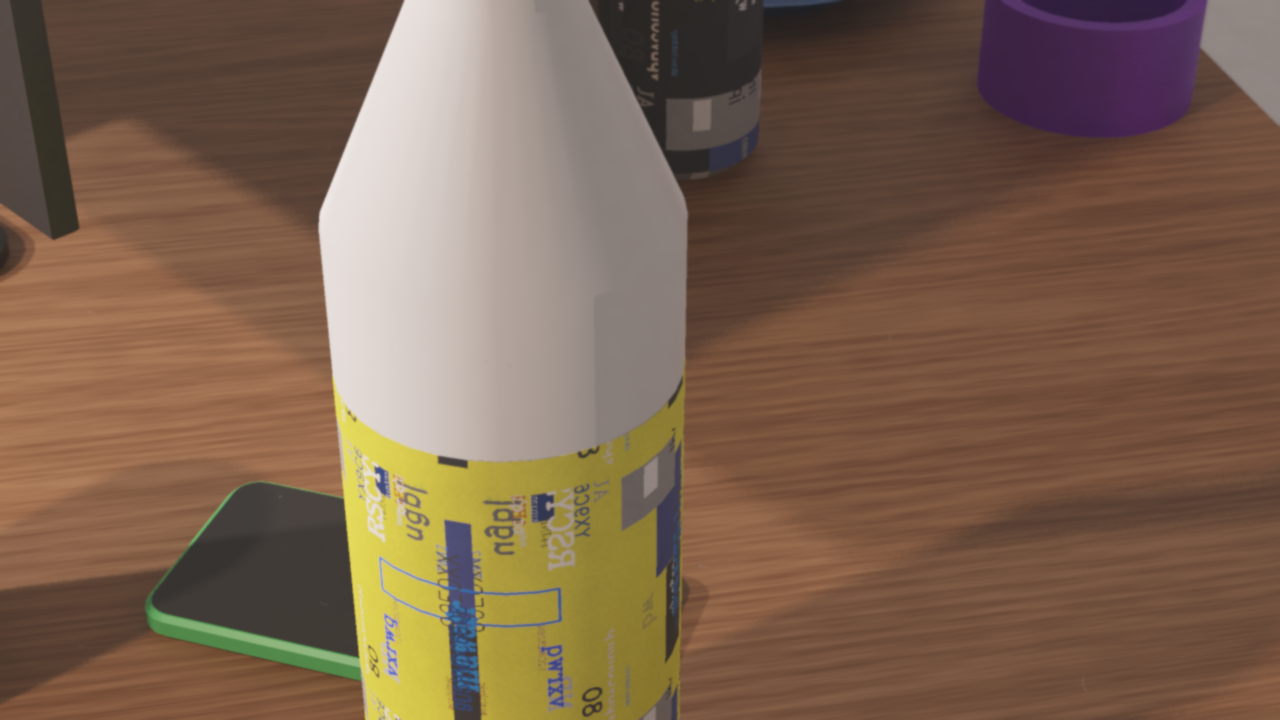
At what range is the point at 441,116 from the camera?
39.6 centimetres

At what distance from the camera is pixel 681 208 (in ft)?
1.407

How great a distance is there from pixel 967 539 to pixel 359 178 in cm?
29.2

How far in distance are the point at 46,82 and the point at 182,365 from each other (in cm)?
22.0

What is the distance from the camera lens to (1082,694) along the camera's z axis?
58.3 centimetres

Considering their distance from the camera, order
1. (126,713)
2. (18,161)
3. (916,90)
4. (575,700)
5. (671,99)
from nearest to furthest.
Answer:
(575,700) → (18,161) → (126,713) → (671,99) → (916,90)

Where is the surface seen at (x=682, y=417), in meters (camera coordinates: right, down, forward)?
(0.009, 0.012, 0.453)

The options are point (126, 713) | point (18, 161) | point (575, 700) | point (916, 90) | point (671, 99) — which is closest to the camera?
point (575, 700)

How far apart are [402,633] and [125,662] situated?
0.168 metres

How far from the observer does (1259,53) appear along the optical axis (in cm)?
305.7

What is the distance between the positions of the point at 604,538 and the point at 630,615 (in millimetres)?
26

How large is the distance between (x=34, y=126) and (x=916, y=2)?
54.9cm

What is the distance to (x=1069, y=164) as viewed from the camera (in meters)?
0.842

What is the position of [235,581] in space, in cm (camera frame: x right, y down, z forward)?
(-11.8, 6.5, 61.0)

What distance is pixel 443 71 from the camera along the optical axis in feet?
1.294

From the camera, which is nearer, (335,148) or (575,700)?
(575,700)

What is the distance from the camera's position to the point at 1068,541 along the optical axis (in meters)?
0.639

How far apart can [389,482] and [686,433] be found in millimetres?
261

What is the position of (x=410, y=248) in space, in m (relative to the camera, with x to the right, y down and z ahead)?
(-0.044, -0.022, 0.402)

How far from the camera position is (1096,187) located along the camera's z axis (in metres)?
0.826

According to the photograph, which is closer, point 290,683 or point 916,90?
point 290,683

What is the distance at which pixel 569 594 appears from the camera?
1.453 feet
